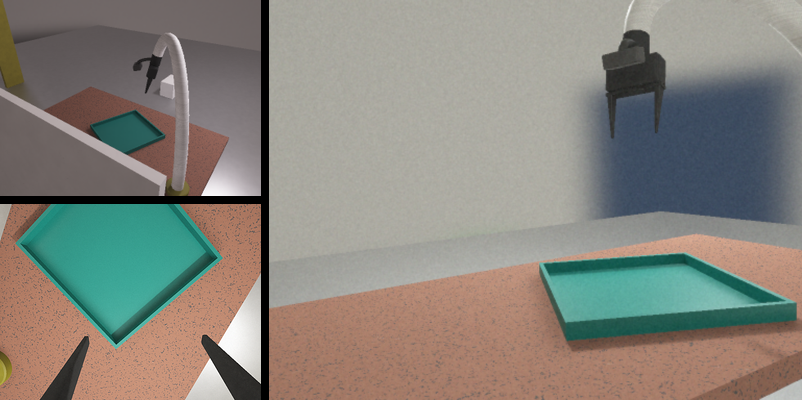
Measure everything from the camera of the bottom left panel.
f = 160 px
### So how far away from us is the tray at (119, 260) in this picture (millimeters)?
336

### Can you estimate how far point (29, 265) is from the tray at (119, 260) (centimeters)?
19.3

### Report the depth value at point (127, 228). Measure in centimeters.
32.6

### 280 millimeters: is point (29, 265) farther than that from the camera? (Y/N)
Y

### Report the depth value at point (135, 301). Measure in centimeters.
34.8

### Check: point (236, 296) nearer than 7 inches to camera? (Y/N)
N

